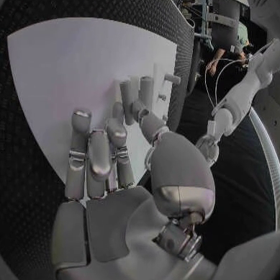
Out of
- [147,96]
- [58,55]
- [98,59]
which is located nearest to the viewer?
[58,55]

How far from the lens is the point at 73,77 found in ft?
0.25

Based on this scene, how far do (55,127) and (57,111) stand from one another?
0.55 inches

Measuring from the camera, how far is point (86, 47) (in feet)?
0.24

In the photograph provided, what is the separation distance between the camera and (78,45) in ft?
0.22

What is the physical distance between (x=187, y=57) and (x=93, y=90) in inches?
22.33

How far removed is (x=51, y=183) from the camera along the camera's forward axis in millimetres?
92

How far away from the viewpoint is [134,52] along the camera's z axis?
0.425ft

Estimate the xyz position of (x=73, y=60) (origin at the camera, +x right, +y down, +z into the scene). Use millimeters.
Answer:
(-66, -63, 69)

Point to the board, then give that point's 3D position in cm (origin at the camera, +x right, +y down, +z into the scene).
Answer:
(73, 81), at (-6.9, -4.8, 7.7)

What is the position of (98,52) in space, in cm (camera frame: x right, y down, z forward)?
(-4.7, -8.1, 8.7)

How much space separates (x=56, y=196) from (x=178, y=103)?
2.012 feet

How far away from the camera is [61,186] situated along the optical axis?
0.11 m

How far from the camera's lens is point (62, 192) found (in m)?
0.11

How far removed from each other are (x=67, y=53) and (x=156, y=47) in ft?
0.59

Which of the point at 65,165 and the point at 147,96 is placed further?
the point at 147,96

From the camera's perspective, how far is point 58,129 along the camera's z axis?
8.1 centimetres
